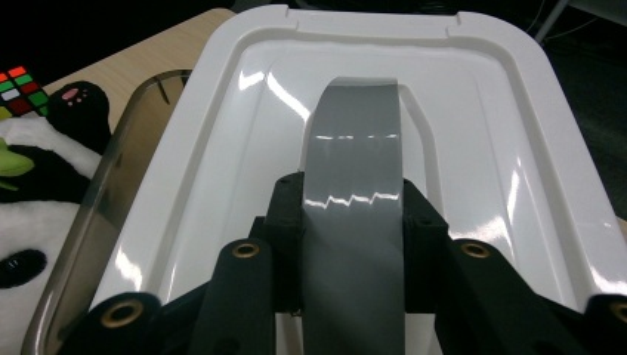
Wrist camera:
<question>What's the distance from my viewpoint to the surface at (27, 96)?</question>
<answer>Along the camera's viewing axis, the surface at (27, 96) is 35cm out.</answer>
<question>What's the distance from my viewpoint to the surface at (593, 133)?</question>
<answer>Along the camera's viewing axis, the surface at (593, 133) is 136cm out.</answer>
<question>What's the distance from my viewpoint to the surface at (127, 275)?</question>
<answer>Along the camera's viewing axis, the surface at (127, 275) is 10cm out.</answer>
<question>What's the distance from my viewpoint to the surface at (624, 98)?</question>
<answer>Along the camera's viewing axis, the surface at (624, 98) is 151cm out.</answer>
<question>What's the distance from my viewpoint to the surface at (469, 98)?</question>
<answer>Along the camera's viewing axis, the surface at (469, 98) is 18cm out.</answer>
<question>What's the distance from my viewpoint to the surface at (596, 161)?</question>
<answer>Along the camera's viewing axis, the surface at (596, 161) is 127cm out.</answer>
